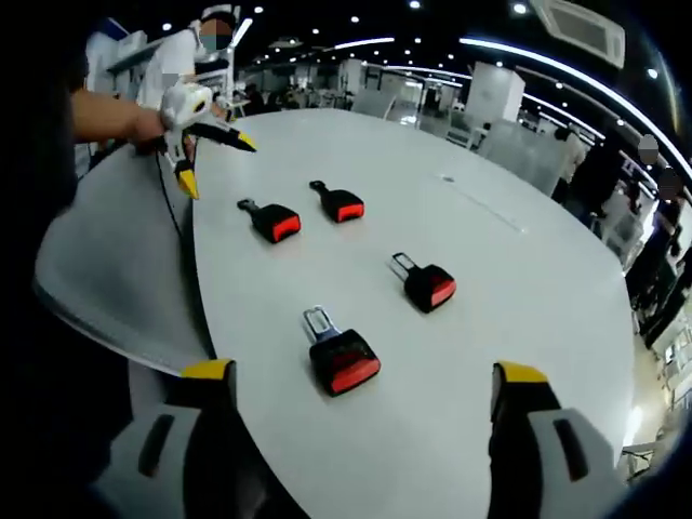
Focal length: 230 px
At what distance from the camera does the point at column 290, row 256 appear?
Maybe 289mm.
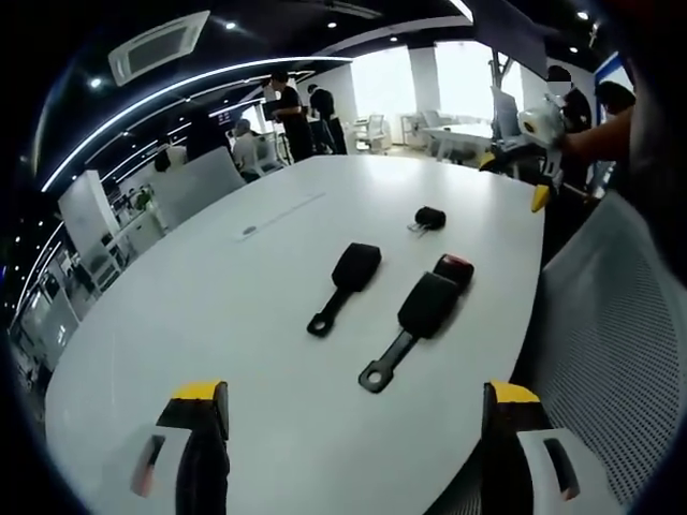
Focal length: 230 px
At what distance from the camera does the point at column 264, row 180 appear?
Maybe 852mm.
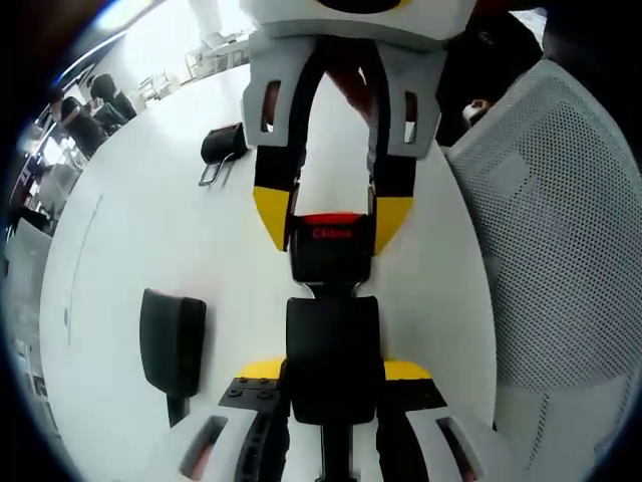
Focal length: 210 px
At what distance from the camera does the point at column 402, row 226 appear?
Maybe 154mm.
